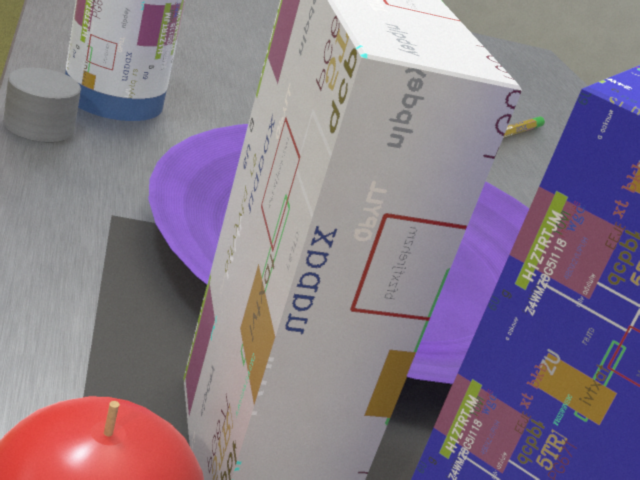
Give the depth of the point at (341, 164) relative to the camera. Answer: About 221 millimeters.
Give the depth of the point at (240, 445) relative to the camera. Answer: About 265 millimeters.
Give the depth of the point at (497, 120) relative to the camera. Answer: About 222 millimeters.
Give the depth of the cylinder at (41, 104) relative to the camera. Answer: About 495 millimeters.
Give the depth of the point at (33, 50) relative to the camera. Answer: About 612 millimeters.
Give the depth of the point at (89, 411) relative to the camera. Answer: About 254 millimeters.
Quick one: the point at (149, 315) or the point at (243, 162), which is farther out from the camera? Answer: The point at (149, 315).
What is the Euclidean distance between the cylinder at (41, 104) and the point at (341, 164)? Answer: About 318 millimeters.
